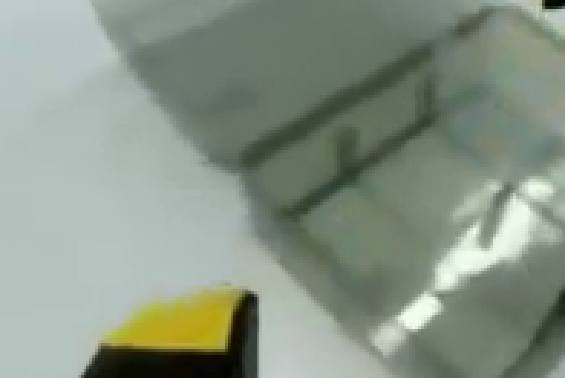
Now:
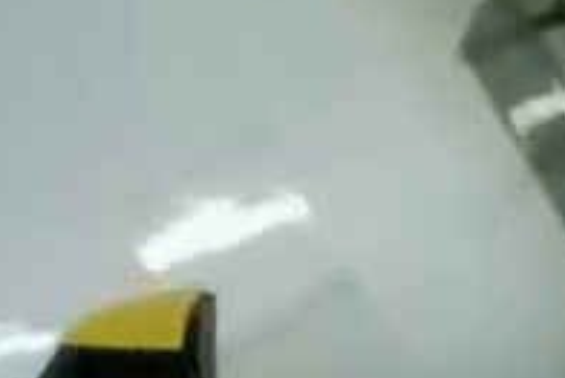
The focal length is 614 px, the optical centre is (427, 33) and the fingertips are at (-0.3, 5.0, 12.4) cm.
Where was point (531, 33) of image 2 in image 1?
[299, 213]
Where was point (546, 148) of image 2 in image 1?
[354, 305]
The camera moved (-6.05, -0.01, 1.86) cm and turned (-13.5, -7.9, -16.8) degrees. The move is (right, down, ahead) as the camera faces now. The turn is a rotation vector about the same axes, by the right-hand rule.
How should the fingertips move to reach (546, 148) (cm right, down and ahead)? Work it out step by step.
In image 1: (354, 305)
Lens distortion: too large to triangulate
Estimated depth ≈ 19.9 cm
Right of the camera ≈ 4.0 cm
Down from the camera ≈ 3.8 cm
Offset = (right, down, depth) − fingertips = (4.0, 3.8, 19.9) − (-0.3, 5.0, 12.4) = (4.3, -1.2, 7.5) cm
Between the fingers? no
